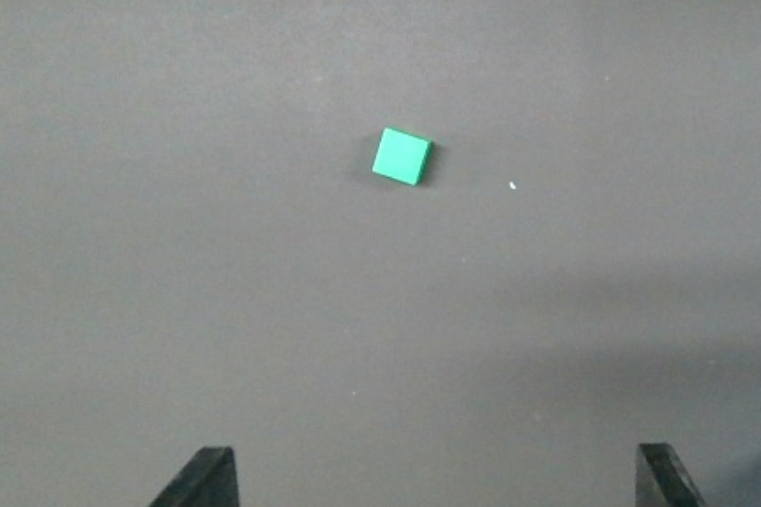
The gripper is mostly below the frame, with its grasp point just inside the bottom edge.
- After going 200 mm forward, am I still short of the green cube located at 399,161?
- Yes
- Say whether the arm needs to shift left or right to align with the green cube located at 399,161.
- Easy: left.
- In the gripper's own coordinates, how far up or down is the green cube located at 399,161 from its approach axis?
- Move 84 mm up.
